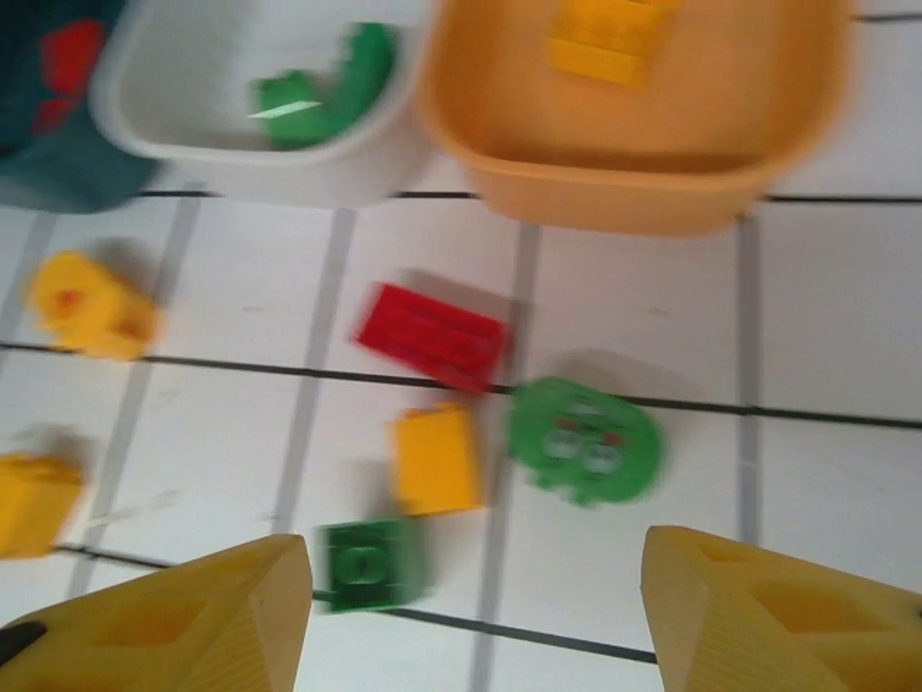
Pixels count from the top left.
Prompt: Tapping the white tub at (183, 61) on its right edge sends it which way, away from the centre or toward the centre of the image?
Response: away from the centre

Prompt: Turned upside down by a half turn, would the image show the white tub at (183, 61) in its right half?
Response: yes

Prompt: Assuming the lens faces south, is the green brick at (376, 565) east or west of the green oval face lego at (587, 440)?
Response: east

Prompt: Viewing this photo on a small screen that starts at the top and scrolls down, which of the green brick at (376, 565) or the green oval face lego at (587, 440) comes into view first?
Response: the green oval face lego

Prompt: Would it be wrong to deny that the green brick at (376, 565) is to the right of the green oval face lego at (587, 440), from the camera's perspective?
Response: no

